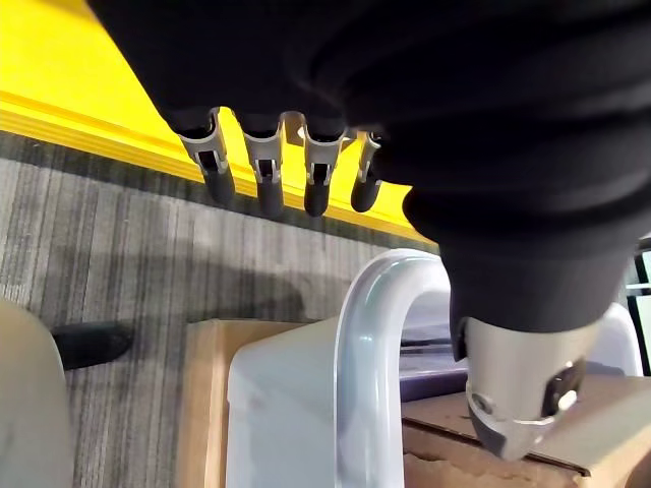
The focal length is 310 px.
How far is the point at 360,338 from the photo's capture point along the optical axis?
6.54 inches

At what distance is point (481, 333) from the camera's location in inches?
2.90

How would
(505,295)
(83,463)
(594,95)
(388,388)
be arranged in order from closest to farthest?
(594,95), (505,295), (388,388), (83,463)

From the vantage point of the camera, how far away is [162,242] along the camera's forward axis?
524 mm

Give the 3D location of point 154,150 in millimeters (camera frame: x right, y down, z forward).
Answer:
(-234, -134, 403)

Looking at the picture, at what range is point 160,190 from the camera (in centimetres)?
53.8

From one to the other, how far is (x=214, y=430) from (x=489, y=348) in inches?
17.94

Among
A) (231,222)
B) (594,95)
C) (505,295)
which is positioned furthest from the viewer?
(231,222)

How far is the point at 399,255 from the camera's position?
0.18 m

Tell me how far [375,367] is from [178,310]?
17.95 inches

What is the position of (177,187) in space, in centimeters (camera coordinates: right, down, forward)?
(-28.0, -11.9, 55.4)

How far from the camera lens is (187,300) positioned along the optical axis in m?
0.53

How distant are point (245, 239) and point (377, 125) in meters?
0.57

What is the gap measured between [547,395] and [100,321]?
56.0 cm

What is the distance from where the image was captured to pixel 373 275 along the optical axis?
0.574ft

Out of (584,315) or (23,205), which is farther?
(23,205)

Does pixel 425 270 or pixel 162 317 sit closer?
pixel 425 270

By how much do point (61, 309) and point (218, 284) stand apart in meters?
0.22

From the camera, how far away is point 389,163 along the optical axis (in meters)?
0.07

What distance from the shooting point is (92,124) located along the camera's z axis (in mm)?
360

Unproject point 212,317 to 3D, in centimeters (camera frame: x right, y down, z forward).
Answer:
(-21.3, 11.3, 54.1)

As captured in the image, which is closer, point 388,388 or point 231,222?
point 388,388

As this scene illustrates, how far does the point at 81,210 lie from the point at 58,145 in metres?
0.11
